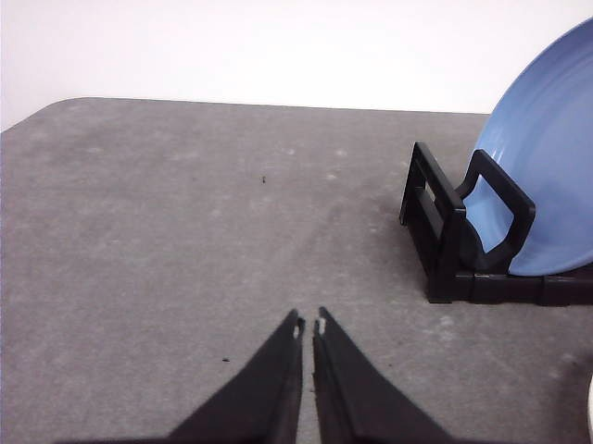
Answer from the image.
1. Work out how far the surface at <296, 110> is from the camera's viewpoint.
702mm.
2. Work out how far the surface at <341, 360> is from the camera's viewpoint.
94mm.
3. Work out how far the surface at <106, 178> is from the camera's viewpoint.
461mm.
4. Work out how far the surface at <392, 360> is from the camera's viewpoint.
264mm.
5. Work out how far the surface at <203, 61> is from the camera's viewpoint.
689mm.
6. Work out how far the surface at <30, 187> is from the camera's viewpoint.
435mm.
